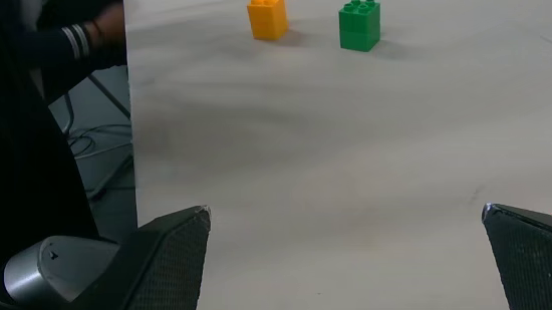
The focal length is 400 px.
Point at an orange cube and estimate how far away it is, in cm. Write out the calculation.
Position in the image: (267, 8)
Opposite edges: (249, 18), (285, 12)
Size in pixels = sqrt((285 - 249)^2 + (18 - 12)^2) = 36 px
Real size ≈ 3.7 cm
Depth = focal length * real size / size in pixels = 400 * 3.7 / 36 = 41.1 cm
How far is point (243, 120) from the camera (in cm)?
30.6
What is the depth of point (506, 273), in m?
0.092
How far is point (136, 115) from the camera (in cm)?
33.0
